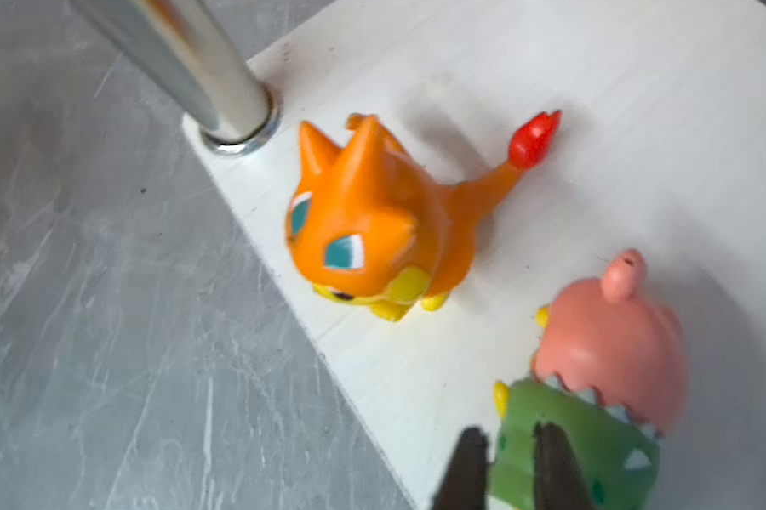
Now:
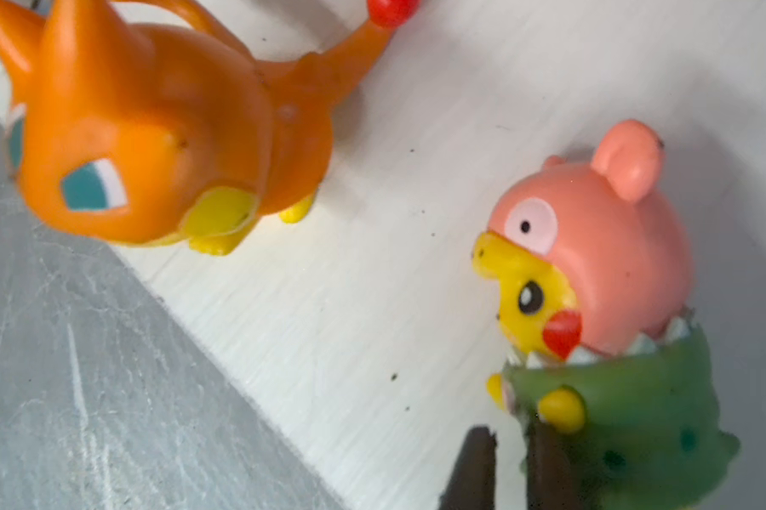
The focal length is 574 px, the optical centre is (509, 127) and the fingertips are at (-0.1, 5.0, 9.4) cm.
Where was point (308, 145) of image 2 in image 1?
[458, 250]
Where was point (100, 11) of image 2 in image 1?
[379, 140]
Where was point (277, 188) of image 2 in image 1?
[438, 277]
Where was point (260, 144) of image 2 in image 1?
[438, 242]
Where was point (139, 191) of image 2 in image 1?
[372, 260]
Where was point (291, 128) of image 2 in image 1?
[451, 235]
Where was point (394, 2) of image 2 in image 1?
[529, 152]
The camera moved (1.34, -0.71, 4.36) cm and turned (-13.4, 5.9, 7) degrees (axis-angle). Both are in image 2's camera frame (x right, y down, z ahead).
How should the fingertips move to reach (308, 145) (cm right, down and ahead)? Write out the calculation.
Match in image 1: (458, 250)
Lens distortion: small
Corrected for the turn = (458, 250) rotated by (13.4, -5.9, -7) degrees = (407, 124)
Parallax in x = 407 - 308 = 99 px
Pixels from centre = 407 - 509 = -102 px
Depth = (focal length * move right - pixels from centre * move ahead) / parallax = (574 * 1.34 - (-102) * 4.36) / 99 = (769.16 - (-444.72)) / 99 = 1213.88 / 99 = 12.3 cm
Right of the camera = (x - centre x) * depth / focal length = (308 - 509) * 12.3 / 574 = -4.3 cm
Down from the camera = (y - centre y) * depth / focal length = (145 - 127) * 12.3 / 574 = 0.4 cm
Offset = (right, down, depth) - fingertips = (-4.3, 0.4, 12.3) - (-0.1, 5.0, 9.4) = (-4.2, -4.6, 2.9) cm
Between the fingers? no
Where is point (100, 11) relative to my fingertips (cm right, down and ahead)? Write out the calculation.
Match in image 1: (379, 140)
Lens distortion: small
Corrected for the turn = (379, 140) rotated by (13.4, -5.9, -7) degrees = (306, 23)
Parallax in x = 306 - 100 = 206 px
Pixels from centre = 306 - 509 = -203 px
Depth = (focal length * move right - pixels from centre * move ahead) / parallax = (574 * 1.34 - (-203) * 4.36) / 206 = (769.16 - (-885.08)) / 206 = 1654.24 / 206 = 8.0 cm
Right of the camera = (x - centre x) * depth / focal length = (100 - 509) * 8.0 / 574 = -5.7 cm
Down from the camera = (y - centre y) * depth / focal length = (11 - 127) * 8.0 / 574 = -1.6 cm
Offset = (right, down, depth) - fingertips = (-5.7, -1.6, 8.0) - (-0.1, 5.0, 9.4) = (-5.6, -6.6, -1.4) cm
Between the fingers? no
